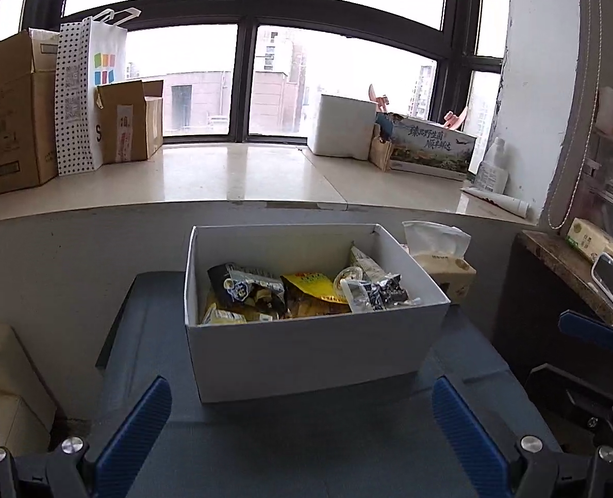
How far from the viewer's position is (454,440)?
0.082 meters

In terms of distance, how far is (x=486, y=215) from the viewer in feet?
2.135

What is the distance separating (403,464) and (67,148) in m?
0.900

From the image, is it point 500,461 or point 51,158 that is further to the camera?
point 51,158

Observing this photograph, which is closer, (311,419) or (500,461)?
(500,461)

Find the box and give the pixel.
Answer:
(310, 356)

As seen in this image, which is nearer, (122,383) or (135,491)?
(135,491)

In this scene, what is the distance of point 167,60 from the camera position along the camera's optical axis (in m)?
0.814

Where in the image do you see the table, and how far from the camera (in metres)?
(299, 485), 0.242 metres

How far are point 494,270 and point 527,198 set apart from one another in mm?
232

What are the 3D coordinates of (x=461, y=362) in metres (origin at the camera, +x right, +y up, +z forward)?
(0.232, -0.163, 0.408)

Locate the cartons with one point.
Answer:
(11, 119)

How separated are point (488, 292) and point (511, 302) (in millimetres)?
140

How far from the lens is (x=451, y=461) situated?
0.268 m

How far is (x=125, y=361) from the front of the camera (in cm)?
34.1

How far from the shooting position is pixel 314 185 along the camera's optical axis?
61.8cm

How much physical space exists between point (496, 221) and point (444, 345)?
36.8cm

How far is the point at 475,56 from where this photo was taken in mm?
853

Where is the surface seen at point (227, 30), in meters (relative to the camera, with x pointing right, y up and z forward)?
(-0.243, 0.703, 0.809)

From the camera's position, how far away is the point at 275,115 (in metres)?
0.994
